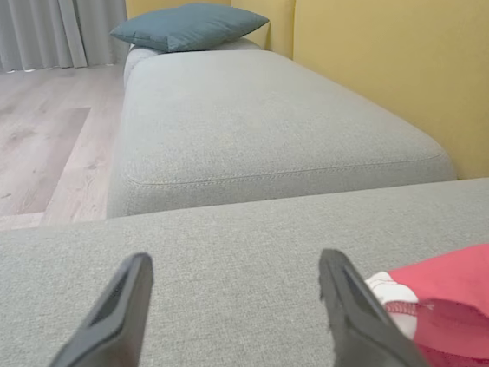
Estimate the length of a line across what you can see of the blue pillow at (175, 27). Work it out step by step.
Real span ~ 66.8 cm
Edges: (111, 33), (268, 20)
Span in the image = sqrt((268 - 111)**2 + (33 - 20)**2) = 158 px
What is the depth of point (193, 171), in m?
0.626
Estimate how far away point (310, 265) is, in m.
0.338
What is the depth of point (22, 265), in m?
0.371
